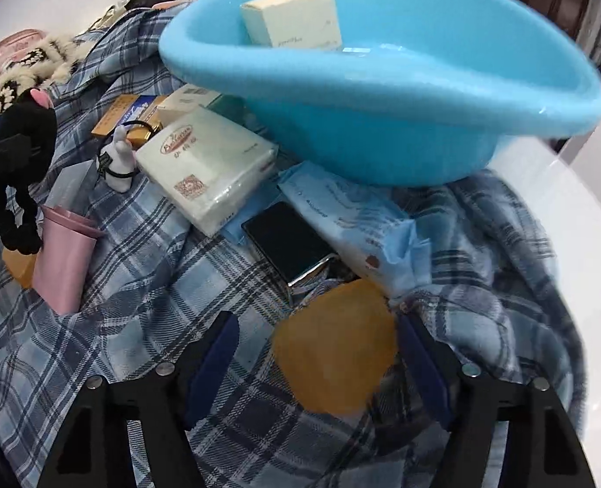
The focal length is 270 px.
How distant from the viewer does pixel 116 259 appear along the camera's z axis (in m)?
0.15

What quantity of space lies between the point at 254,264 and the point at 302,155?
0.217 feet

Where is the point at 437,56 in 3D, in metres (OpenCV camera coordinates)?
(0.147, -0.209, 0.213)

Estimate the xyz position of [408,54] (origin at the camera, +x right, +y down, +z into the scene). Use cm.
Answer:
(11.8, -21.5, 23.0)

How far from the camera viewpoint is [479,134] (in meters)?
0.09

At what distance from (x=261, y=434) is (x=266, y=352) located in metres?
0.04

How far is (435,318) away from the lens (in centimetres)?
10.1

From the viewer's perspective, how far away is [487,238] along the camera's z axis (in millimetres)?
136

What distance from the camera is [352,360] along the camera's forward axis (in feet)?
0.31

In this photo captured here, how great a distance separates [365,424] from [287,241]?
0.291 ft

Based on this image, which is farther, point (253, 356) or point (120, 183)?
point (120, 183)

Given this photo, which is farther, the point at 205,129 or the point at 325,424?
the point at 205,129

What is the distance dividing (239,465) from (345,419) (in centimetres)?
5.4

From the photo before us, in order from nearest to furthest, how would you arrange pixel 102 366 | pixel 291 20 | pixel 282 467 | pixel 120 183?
1. pixel 282 467
2. pixel 102 366
3. pixel 291 20
4. pixel 120 183

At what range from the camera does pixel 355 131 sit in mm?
107

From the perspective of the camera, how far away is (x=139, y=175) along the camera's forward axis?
18.3 cm

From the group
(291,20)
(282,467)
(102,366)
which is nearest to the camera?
(282,467)

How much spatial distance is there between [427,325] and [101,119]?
30.6 cm

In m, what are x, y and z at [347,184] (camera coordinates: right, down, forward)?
(0.023, -0.029, 0.128)

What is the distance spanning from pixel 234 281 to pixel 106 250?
10.1 cm

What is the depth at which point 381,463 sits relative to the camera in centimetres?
7.5

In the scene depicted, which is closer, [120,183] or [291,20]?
[291,20]

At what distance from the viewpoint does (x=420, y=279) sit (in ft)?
0.34
